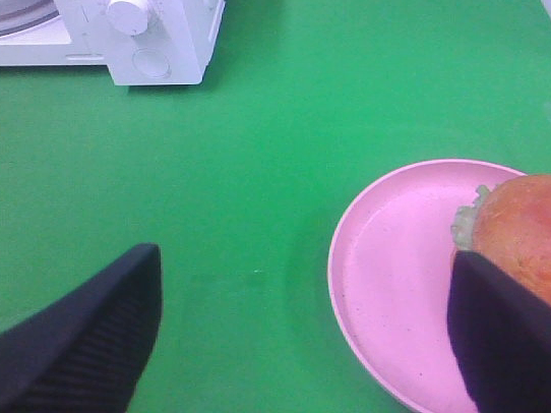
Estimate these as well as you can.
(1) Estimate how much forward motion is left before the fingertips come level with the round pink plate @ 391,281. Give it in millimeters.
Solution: 179 millimeters
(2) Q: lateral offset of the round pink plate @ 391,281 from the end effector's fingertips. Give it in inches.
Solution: Right 2.2 inches
